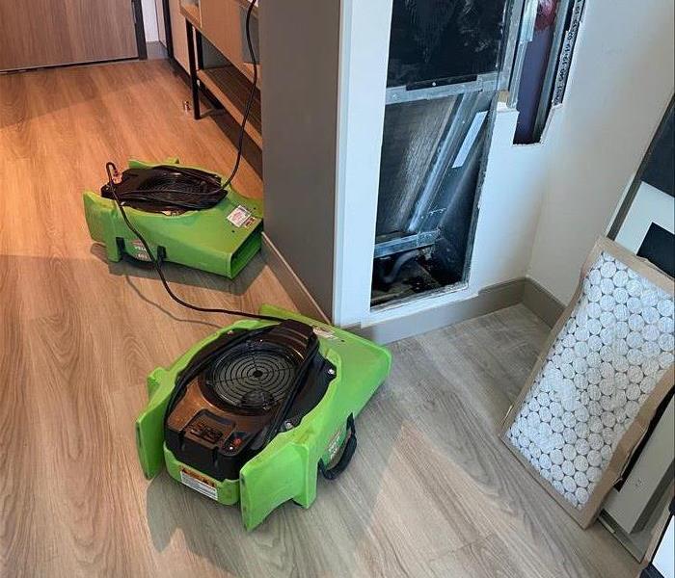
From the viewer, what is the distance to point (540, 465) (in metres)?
1.46

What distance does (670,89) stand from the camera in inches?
50.6

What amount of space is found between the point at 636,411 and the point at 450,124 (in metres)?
0.76

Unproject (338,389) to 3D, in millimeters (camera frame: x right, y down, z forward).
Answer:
(3, 213, 1450)

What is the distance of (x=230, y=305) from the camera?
1.93 metres

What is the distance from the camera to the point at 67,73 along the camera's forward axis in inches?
133

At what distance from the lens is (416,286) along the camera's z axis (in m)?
1.90

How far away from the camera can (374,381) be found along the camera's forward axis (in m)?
1.59

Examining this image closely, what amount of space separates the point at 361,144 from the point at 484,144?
0.35 metres

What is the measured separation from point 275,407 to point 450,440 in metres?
0.45

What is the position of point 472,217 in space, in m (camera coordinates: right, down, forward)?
(0.34, -0.18, 1.74)

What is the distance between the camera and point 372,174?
1517 mm

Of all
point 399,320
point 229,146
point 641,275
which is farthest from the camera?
point 229,146

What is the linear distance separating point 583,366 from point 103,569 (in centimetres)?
100

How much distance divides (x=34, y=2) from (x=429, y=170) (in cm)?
252

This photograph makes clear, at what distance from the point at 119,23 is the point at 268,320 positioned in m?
2.49

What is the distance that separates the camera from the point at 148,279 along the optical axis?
6.66 feet

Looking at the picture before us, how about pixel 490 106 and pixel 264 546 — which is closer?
pixel 264 546

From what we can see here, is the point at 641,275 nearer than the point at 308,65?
Yes

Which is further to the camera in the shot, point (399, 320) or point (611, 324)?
point (399, 320)

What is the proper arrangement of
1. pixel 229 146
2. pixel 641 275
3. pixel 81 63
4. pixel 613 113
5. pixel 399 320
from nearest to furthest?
1. pixel 641 275
2. pixel 613 113
3. pixel 399 320
4. pixel 229 146
5. pixel 81 63

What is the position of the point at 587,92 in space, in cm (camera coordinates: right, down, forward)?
(57, -44, 155)

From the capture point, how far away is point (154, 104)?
10.1 feet
